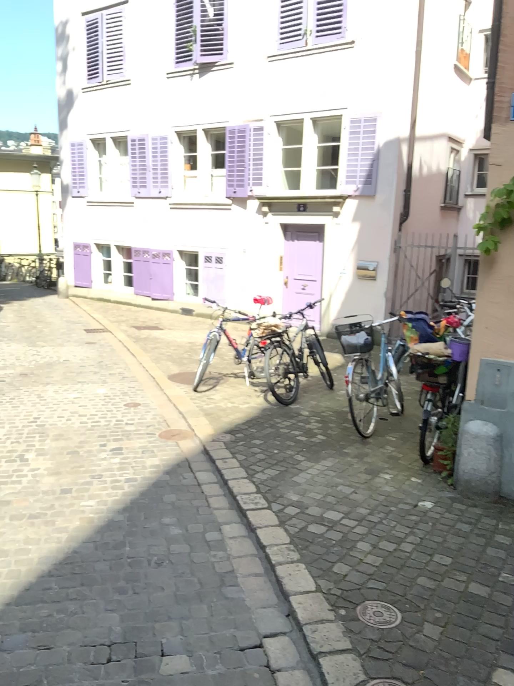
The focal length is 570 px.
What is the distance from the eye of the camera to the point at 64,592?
2.56m

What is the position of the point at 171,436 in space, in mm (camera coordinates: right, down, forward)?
(-714, 788, 4715)

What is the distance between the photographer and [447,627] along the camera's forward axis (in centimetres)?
237

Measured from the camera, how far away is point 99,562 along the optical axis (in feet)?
9.25

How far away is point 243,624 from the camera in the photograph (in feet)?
7.86

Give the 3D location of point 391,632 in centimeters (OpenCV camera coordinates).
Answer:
(54, 118, 232)

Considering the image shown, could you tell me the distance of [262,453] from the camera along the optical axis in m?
4.38

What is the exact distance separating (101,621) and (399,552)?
1.51m

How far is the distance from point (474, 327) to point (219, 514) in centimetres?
205

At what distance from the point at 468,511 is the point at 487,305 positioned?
131cm

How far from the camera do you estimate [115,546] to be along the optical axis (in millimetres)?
2979

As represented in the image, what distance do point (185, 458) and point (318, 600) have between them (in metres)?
1.93

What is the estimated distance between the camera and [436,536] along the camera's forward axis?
10.5 feet

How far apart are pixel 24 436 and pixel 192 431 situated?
1.37 m

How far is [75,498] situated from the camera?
3564 mm

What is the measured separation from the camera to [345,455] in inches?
174

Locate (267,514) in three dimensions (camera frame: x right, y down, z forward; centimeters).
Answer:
(6, 102, 337)

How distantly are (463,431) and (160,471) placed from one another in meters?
2.08
